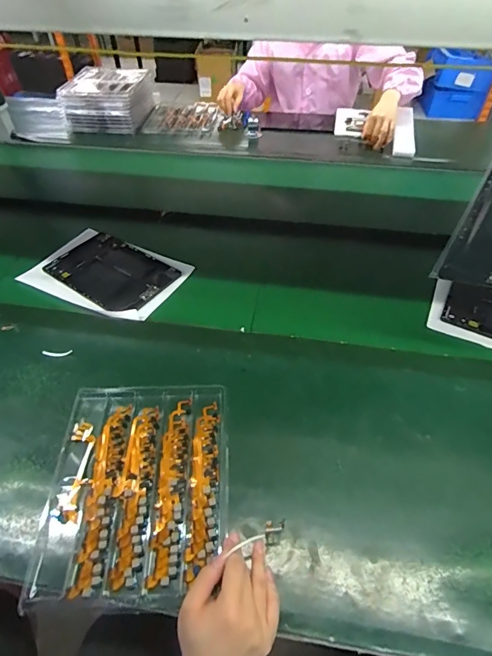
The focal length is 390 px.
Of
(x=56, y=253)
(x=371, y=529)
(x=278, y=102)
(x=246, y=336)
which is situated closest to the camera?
(x=371, y=529)

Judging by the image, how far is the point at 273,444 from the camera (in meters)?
0.541

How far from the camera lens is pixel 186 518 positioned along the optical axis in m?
0.483

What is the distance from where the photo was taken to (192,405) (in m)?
0.578

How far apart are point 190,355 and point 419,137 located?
1.433 m

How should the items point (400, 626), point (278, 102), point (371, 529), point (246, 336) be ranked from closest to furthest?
point (400, 626), point (371, 529), point (246, 336), point (278, 102)

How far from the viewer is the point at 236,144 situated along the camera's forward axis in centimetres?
121.4

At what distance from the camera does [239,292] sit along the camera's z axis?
2.433 feet

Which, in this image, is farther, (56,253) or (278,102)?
(278,102)

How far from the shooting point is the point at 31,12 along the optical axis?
36.7 cm

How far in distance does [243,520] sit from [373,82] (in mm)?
1407

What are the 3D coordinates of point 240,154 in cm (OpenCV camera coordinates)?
(-1.6, -50.8, 115.3)

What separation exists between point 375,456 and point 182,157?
0.997m

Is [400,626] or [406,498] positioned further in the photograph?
[406,498]

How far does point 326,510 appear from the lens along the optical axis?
1.598ft

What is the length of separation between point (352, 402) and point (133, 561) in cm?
35.0

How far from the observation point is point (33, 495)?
51.0cm

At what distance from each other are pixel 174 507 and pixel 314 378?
0.881 ft

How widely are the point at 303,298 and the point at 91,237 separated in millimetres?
490

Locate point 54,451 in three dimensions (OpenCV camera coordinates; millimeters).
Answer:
(-262, 169, 540)

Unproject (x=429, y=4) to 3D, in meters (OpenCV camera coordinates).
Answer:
(0.150, -0.265, 0.323)

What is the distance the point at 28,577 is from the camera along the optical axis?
0.452 metres

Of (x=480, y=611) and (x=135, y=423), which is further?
(x=135, y=423)
